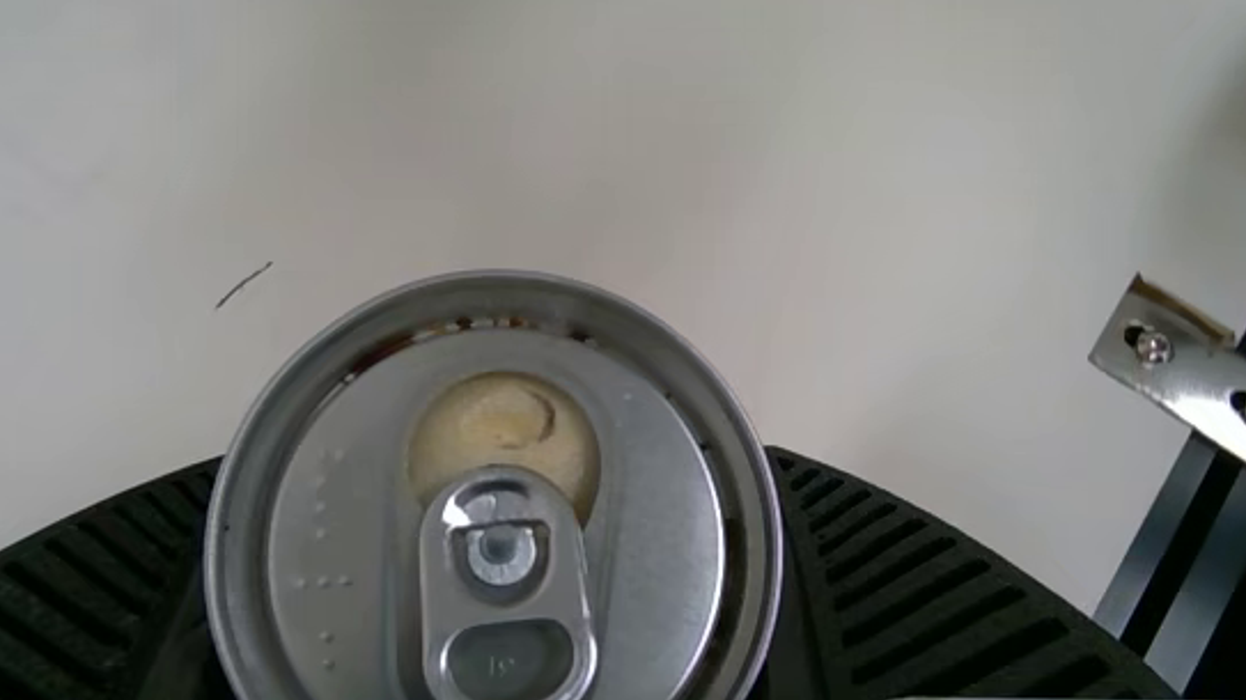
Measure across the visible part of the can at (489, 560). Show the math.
Real size ≈ 6.0 cm
Endpoints: (205, 560), (779, 560)
Size in pixels = 779 − 205 = 574 px
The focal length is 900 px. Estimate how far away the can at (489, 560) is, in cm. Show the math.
Depth = focal length × real size ÷ size in pixels = 900 × 6.0 ÷ 574 = 9.4 cm
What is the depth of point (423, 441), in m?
0.099
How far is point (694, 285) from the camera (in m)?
0.294
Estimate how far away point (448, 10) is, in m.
0.323
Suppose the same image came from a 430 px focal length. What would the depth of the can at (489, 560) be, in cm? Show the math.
Depth = focal length × real size ÷ size in pixels = 430 × 6.0 ÷ 574 = 4.5 cm
